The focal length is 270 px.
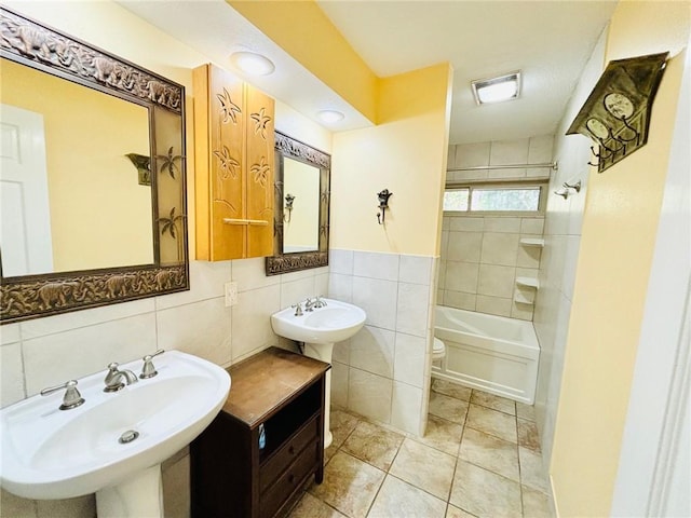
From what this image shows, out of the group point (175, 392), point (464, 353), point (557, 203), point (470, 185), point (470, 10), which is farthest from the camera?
point (470, 185)

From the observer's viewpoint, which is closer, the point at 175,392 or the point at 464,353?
the point at 175,392

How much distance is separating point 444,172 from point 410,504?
6.24ft

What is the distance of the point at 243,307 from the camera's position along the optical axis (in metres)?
1.52

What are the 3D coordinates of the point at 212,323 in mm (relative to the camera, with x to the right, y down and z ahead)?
(-666, 321, 1353)

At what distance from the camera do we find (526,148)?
108 inches

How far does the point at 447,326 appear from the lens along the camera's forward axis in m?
3.09

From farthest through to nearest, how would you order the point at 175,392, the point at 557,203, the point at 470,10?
the point at 557,203 → the point at 470,10 → the point at 175,392

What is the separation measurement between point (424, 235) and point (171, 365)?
152cm

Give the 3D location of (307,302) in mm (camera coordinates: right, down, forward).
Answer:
(-270, 308, 1906)

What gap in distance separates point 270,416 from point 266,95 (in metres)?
1.53

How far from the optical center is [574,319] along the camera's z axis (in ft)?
4.41

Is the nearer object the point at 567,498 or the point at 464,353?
the point at 567,498

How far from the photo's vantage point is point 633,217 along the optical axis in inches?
33.1

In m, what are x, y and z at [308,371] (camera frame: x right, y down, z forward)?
(-0.20, 0.61, 1.46)

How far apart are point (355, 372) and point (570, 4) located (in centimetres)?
239

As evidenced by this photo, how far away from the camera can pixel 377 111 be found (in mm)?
1873

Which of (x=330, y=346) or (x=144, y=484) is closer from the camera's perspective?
(x=144, y=484)

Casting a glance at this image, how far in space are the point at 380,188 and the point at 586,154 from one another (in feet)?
3.69

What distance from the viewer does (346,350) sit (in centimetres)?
215

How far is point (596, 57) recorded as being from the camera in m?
1.39

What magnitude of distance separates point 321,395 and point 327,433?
53cm

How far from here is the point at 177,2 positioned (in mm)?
923
